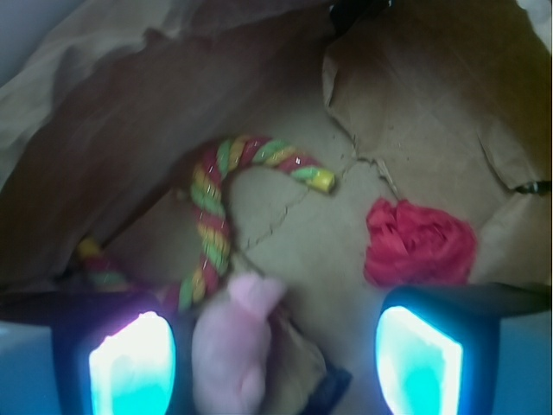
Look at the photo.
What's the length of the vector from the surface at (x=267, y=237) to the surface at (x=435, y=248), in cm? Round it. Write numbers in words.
Nine centimetres
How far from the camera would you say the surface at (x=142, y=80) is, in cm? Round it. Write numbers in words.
Thirteen centimetres
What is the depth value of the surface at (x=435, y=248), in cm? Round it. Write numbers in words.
Fourteen centimetres
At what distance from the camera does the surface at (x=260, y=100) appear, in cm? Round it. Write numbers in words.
Eighteen centimetres
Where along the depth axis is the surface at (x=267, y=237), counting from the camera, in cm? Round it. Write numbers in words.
Eighteen centimetres
